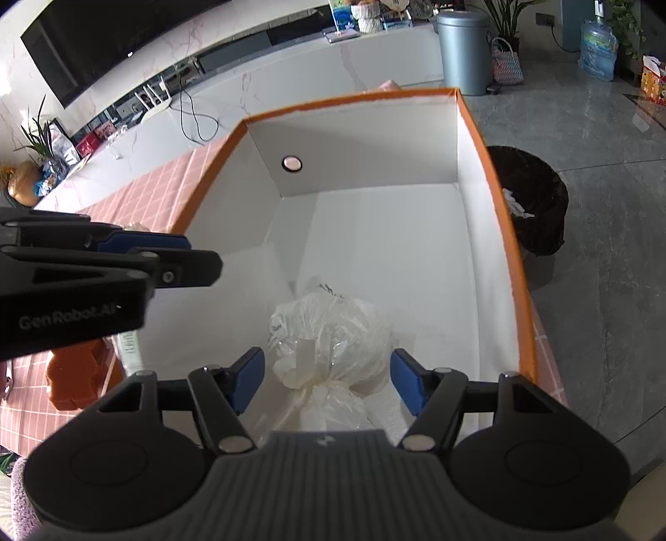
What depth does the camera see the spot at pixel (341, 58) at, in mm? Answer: 1186
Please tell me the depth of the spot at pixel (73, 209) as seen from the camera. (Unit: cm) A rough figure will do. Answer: 162
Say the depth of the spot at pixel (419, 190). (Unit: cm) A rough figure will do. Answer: 32
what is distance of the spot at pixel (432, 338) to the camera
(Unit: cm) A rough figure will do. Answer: 23
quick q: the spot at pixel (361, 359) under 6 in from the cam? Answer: No
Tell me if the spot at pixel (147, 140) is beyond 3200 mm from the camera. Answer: No
